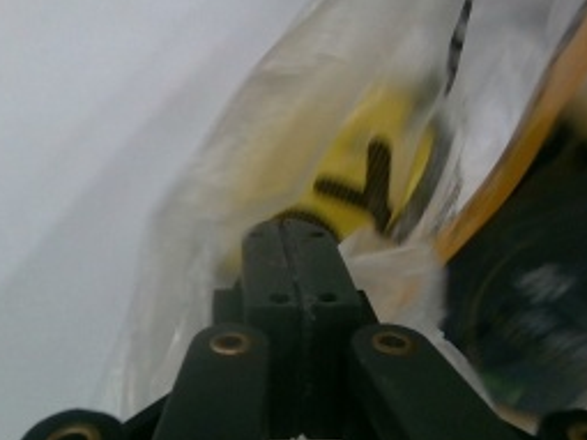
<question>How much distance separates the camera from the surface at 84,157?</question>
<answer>19.1 centimeters</answer>
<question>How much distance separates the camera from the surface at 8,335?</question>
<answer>15.4 centimeters</answer>
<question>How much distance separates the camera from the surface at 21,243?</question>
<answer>17.1 centimeters</answer>
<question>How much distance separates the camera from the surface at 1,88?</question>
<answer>20.4 centimeters</answer>
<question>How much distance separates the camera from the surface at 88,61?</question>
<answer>21.7 centimeters</answer>
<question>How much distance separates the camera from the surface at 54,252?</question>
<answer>17.0 centimeters</answer>
